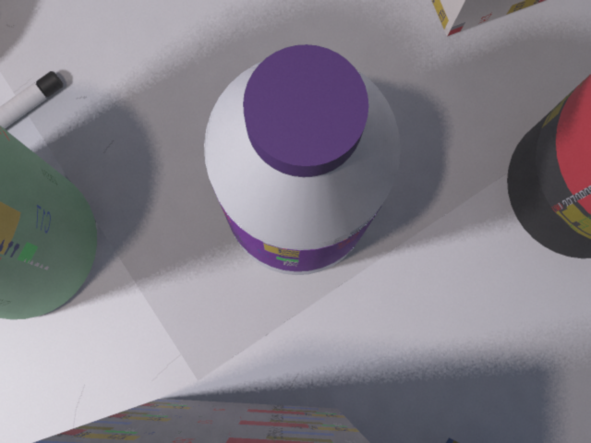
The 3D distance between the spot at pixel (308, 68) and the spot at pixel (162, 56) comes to 15.7 centimetres.
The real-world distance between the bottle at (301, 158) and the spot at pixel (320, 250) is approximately 6.4 centimetres.
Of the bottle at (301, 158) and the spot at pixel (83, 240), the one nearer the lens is the bottle at (301, 158).
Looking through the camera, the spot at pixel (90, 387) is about 32.8 centimetres away.
